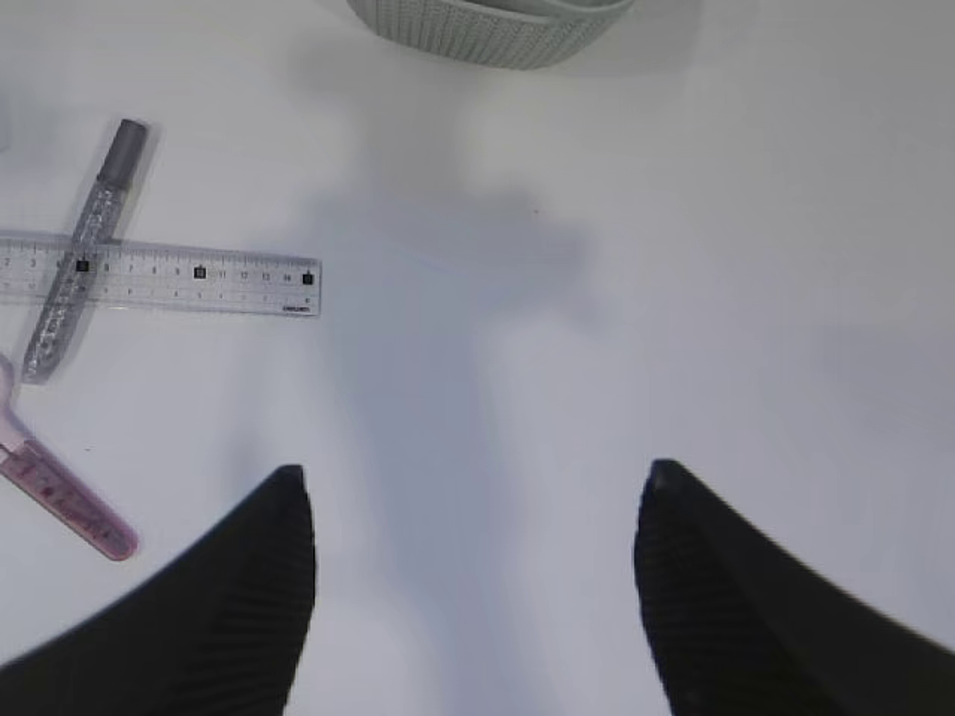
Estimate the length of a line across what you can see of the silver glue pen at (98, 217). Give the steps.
Actual span ≈ 13.1 cm
Endpoints: (33, 384), (136, 123)
Apparent span = √((136 - 33)² + (384 - 123)²) = 281 px
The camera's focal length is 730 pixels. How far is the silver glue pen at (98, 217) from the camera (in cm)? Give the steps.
Distance from the camera = focal length · actual span / apparent span = 730 · 13.1 / 281 = 34.0 cm
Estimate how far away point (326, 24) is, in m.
0.385
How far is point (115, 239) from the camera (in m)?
0.355
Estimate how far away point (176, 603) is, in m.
0.078
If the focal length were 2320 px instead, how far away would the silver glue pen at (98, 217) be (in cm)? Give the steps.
Distance from the camera = focal length · actual span / apparent span = 2320 · 13.1 / 281 = 108.2 cm
